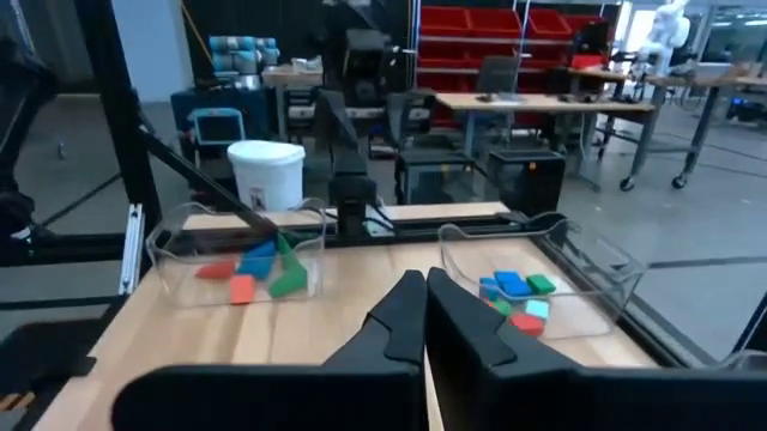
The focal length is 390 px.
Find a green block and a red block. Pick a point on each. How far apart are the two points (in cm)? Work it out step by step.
Green block: pixel (542, 286), depth ≈ 60.1 cm
Red block: pixel (536, 323), depth ≈ 52.6 cm
Difference across the image ≈ 5.3 cm
Depth difference = 60.1 − 52.6 = 7.5 cm
Distance = √(difference across the image² + depth difference²) = √(5.3² + 7.5²) = 9.2 cm
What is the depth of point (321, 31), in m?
0.474
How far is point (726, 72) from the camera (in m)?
3.126
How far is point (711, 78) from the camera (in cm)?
306.2
